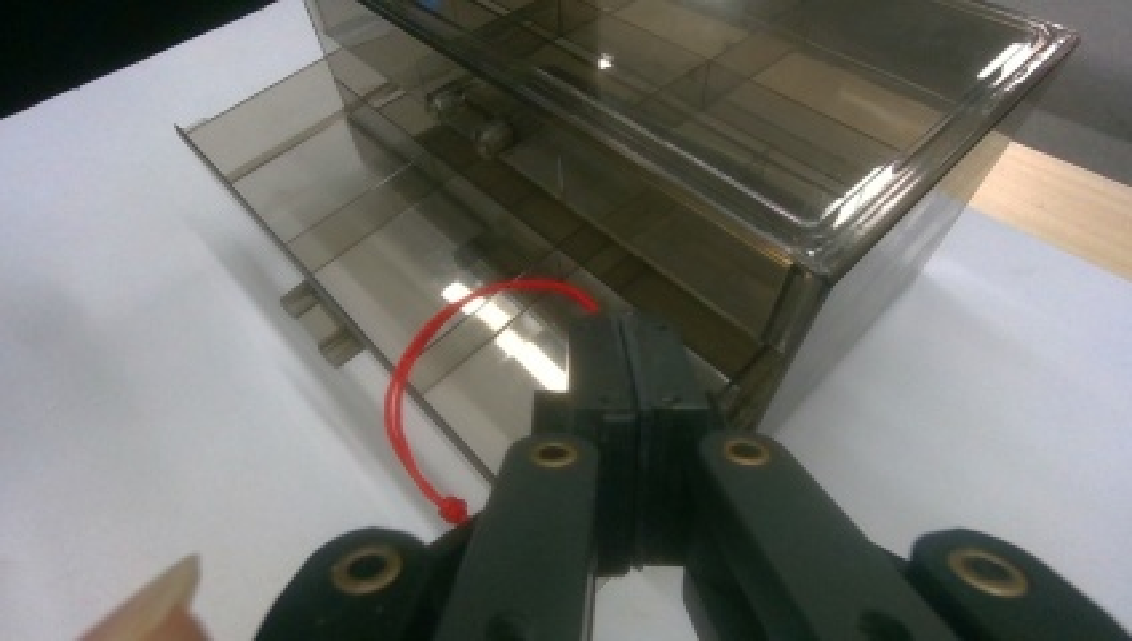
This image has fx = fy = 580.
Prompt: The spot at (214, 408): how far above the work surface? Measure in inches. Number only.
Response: 0

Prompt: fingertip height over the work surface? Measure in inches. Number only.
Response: 4

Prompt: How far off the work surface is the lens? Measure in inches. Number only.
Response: 8

